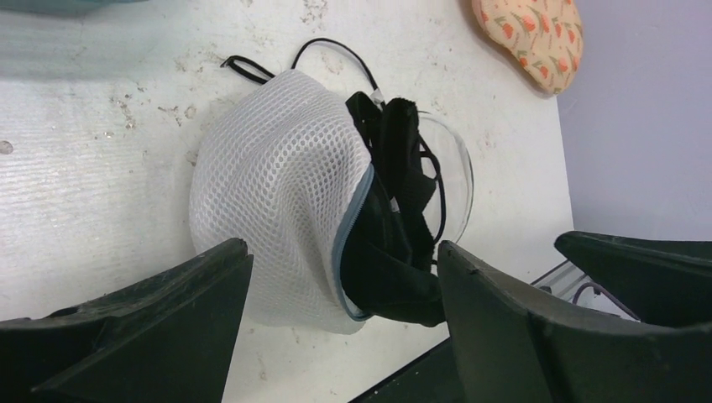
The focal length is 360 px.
the fabric seen at 280,176 lateral displacement ... Left 3.6 cm
TCP to the fabric seen at 280,176 along tool axis ... 5.7 cm
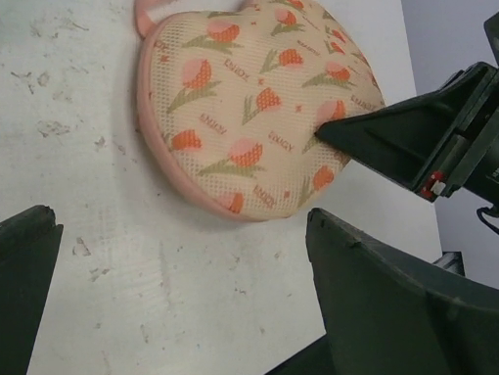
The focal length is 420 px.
the bag seen at 255,73 lateral displacement ... Right 5.0 cm
TCP to the bag seen at 255,73 along tool axis ... 18.3 cm
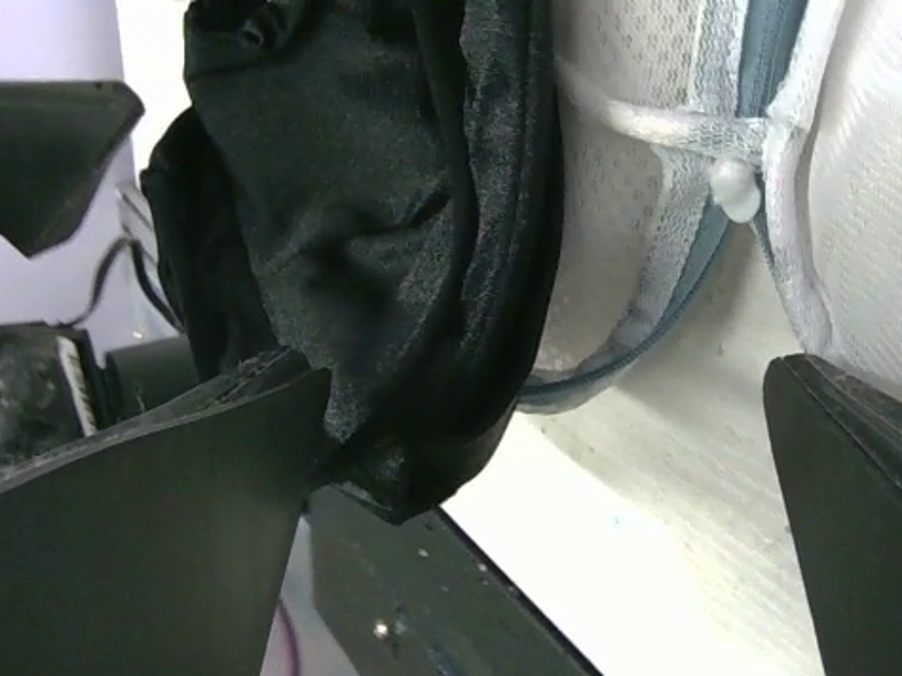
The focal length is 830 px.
the bag seen at 354,179 lateral displacement ... Left 4.7 cm
TCP to the bag seen at 354,179 along tool axis ... 6.5 cm
